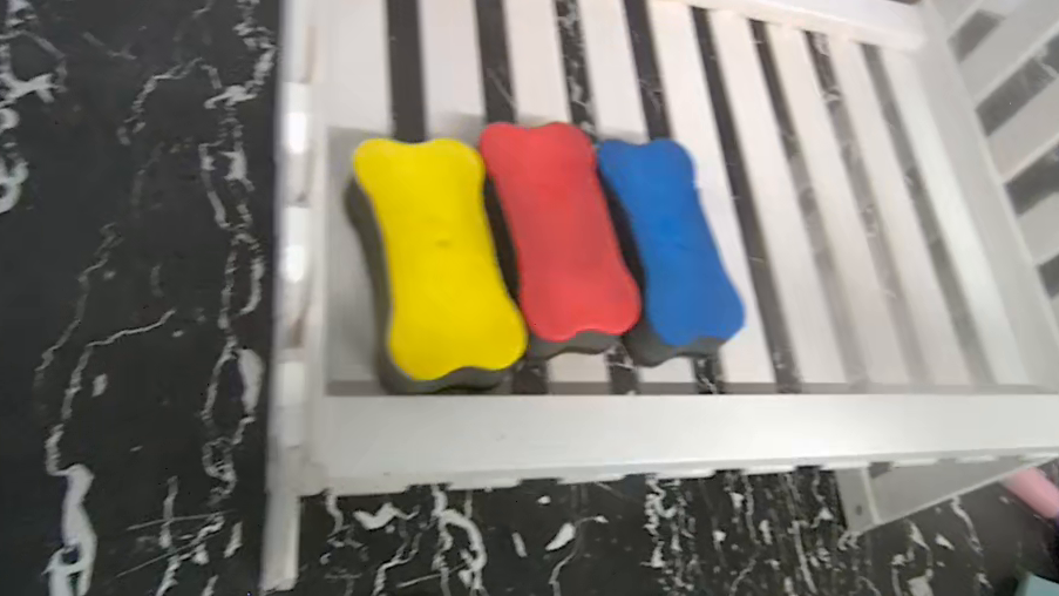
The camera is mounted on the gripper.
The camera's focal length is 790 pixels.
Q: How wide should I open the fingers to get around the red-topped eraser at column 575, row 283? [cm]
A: Just about 3.2 cm.
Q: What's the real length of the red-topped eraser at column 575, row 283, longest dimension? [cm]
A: That's around 7.2 cm.
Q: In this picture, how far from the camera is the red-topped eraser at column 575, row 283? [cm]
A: Around 22.9 cm.
